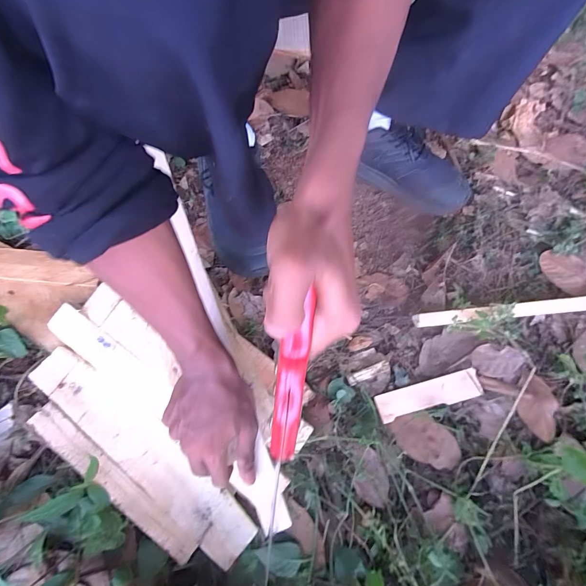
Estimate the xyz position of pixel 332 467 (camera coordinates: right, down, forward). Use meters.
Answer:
(0.053, 0.231, 0.444)

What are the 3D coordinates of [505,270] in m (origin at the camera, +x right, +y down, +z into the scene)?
(0.348, -0.037, 0.546)

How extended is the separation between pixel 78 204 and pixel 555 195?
27.85 inches

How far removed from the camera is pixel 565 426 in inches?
18.30

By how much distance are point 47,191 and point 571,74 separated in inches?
40.43

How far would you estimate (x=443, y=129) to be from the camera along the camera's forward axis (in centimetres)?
48.4

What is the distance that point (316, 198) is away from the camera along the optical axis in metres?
0.209

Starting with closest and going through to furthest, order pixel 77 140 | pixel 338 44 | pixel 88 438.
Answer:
pixel 77 140 < pixel 338 44 < pixel 88 438

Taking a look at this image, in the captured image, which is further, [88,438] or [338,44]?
[88,438]

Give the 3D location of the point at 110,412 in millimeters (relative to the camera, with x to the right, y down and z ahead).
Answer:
(-241, 157, 432)

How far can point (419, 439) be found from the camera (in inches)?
17.81

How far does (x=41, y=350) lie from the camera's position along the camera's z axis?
1.471 feet

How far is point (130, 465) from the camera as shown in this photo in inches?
16.36

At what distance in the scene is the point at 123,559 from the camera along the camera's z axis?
0.404 meters

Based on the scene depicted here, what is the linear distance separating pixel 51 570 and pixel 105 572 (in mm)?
61

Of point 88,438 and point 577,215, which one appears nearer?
point 88,438

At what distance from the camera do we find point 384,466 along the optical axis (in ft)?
1.447

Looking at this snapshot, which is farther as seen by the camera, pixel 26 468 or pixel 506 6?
pixel 26 468

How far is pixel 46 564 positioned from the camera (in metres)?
0.393

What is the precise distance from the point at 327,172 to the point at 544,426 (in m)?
0.473

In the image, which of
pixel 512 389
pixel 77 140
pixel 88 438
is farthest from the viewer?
pixel 512 389

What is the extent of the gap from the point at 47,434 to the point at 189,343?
278mm

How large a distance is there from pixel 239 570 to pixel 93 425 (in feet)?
0.835
